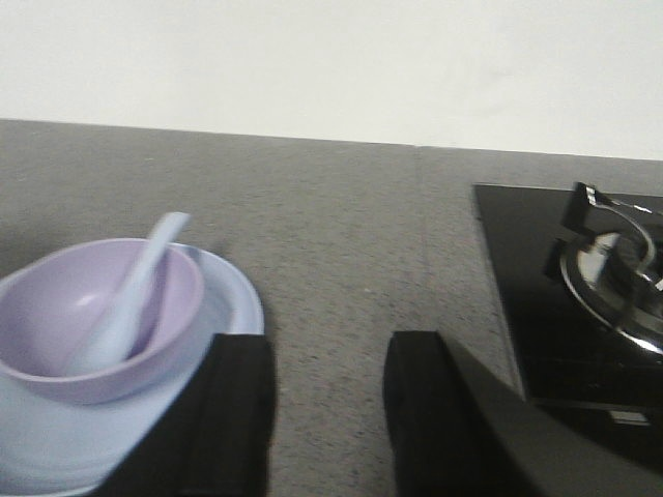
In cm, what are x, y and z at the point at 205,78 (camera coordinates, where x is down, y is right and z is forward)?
(-20.3, -16.2, 66.5)

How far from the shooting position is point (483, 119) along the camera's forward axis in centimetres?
66.4

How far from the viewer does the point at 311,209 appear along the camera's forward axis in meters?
0.557

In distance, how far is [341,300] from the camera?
1.446ft

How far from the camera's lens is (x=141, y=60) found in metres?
0.661

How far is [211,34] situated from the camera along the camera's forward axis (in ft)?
2.077

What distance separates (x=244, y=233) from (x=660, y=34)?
1.706 feet

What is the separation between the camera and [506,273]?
471 millimetres

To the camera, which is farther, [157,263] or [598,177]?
[598,177]

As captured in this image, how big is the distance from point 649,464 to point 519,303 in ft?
0.499

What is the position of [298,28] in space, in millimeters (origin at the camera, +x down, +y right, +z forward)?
(-248, -39, 619)

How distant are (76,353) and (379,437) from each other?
0.225 metres

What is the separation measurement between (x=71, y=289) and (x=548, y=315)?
1.251ft

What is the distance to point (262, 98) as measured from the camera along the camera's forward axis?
67.5cm

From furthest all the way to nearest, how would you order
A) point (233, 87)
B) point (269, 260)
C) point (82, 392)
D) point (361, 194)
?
point (233, 87)
point (361, 194)
point (269, 260)
point (82, 392)

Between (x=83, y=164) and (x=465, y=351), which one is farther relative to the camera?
(x=83, y=164)

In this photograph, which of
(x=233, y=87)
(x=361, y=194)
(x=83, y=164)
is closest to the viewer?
(x=361, y=194)

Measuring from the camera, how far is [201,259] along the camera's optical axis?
1.438 feet

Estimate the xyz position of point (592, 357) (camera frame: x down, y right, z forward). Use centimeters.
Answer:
(9.3, 19.7, 39.2)

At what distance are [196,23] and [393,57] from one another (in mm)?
243

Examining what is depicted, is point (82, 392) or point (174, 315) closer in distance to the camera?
point (82, 392)

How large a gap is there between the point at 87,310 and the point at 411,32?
0.462 meters

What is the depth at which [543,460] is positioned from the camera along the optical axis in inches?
2.69
